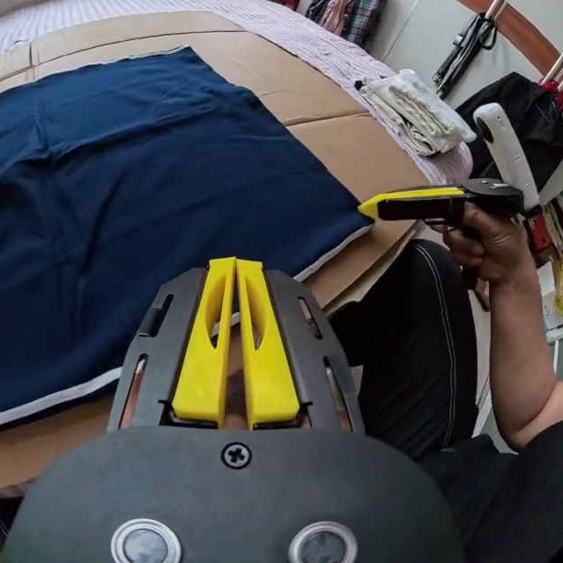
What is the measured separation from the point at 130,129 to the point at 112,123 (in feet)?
0.192

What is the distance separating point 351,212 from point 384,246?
0.349 ft

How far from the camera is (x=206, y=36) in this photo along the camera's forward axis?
702 millimetres

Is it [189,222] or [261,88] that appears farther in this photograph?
[261,88]

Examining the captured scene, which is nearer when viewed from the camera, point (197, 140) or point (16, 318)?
point (16, 318)

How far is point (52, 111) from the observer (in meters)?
0.342

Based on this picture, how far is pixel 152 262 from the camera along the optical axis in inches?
13.63

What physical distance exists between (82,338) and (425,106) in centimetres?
127.5

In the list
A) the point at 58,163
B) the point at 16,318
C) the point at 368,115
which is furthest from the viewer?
the point at 368,115

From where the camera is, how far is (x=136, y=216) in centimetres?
35.9

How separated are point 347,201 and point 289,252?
0.209 meters

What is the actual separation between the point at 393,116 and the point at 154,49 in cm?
96.9

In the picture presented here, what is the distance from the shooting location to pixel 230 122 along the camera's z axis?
0.502m

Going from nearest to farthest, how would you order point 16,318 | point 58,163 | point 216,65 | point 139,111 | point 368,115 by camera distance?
1. point 16,318
2. point 58,163
3. point 139,111
4. point 216,65
5. point 368,115

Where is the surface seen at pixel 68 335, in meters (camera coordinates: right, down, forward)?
(-0.290, 0.083, 0.261)

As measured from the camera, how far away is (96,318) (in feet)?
0.942

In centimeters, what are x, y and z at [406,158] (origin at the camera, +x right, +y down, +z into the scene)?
(45.6, -41.2, 77.5)

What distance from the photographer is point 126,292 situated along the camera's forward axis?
316 mm

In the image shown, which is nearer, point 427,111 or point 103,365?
point 103,365

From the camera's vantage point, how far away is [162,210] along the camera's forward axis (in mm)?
379

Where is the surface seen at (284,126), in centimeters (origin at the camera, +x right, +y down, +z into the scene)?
(2.1, -38.7, 56.4)

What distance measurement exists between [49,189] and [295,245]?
1.526 feet

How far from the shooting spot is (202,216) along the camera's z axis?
1.324 feet
